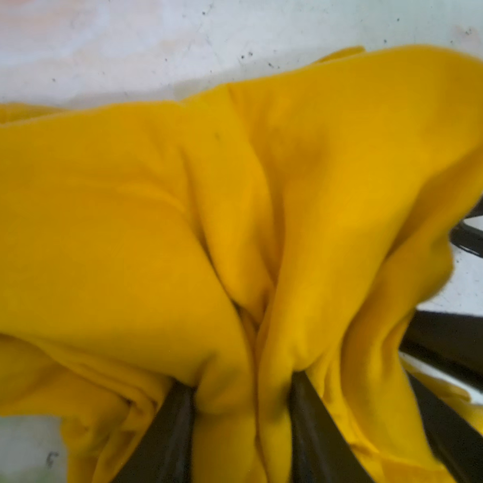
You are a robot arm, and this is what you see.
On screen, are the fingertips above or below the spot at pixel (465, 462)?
Above.
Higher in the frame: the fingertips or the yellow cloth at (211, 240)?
The yellow cloth at (211, 240).
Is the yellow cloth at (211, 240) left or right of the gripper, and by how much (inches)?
0.4 inches left.
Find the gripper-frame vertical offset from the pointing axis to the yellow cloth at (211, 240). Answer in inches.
1.7 inches up.
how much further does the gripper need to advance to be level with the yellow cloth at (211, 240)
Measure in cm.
2.2 centimetres.
